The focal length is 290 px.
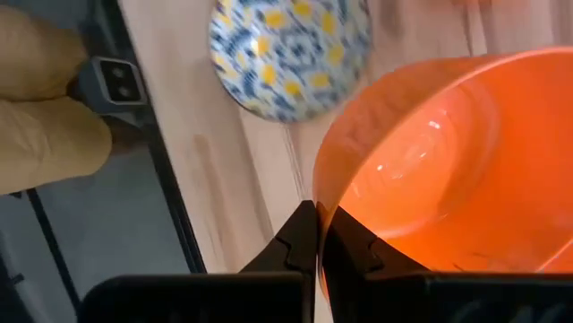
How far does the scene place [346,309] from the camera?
0.227 ft

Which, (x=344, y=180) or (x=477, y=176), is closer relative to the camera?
(x=344, y=180)

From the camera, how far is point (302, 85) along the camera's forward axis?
10.30 inches

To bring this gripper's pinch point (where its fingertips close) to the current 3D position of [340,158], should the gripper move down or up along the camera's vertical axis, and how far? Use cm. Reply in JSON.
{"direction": "up", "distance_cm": 2.0}

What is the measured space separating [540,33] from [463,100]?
17.1 centimetres

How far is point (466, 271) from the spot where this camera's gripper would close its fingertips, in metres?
0.081

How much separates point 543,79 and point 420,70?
4.7 centimetres

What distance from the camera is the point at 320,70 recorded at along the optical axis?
25.6 cm

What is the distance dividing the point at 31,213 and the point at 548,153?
1879 mm

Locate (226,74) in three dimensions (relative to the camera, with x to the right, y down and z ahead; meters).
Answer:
(-0.053, -0.071, 0.234)

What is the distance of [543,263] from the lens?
0.408 feet

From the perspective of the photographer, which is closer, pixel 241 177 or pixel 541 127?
pixel 541 127

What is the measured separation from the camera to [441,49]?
0.787 feet

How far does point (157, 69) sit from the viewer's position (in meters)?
0.307

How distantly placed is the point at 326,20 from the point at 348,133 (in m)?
0.184

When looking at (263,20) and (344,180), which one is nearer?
(344,180)

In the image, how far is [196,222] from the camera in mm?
330

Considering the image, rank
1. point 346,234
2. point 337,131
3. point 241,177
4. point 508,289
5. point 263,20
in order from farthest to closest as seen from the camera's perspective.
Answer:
point 241,177 → point 263,20 → point 337,131 → point 346,234 → point 508,289

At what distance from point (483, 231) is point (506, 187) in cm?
2.3

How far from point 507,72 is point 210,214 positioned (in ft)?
0.952

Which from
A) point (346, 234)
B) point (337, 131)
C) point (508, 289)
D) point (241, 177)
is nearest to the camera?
point (508, 289)

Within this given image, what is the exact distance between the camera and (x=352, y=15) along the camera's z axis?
0.820ft

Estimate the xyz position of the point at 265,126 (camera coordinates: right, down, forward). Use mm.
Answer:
(-27, -36, 289)

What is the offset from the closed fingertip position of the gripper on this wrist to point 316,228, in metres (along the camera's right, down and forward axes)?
(-0.004, 0.000, -0.028)

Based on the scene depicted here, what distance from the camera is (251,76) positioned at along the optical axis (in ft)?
0.833

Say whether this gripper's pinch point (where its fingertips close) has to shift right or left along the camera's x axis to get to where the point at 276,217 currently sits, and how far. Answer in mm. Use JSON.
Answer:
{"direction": "left", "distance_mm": 28}

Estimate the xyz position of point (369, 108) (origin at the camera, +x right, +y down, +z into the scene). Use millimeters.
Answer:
(26, -19, 98)
